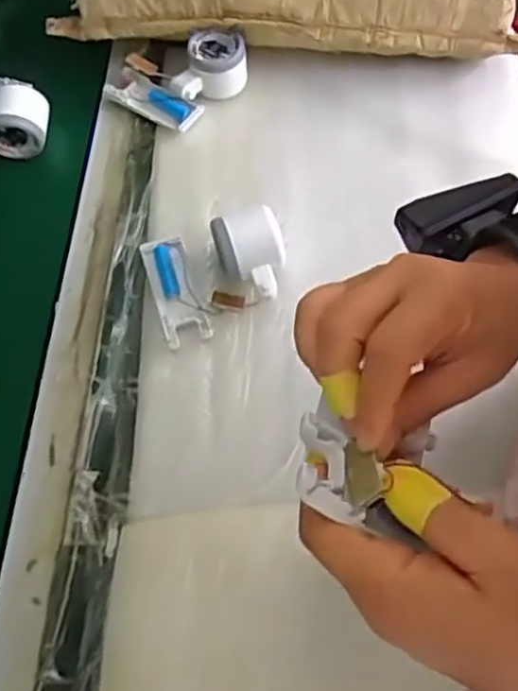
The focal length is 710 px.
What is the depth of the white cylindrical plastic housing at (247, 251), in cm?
62.1
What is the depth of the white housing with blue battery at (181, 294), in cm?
63.0
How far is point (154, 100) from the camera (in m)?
0.724
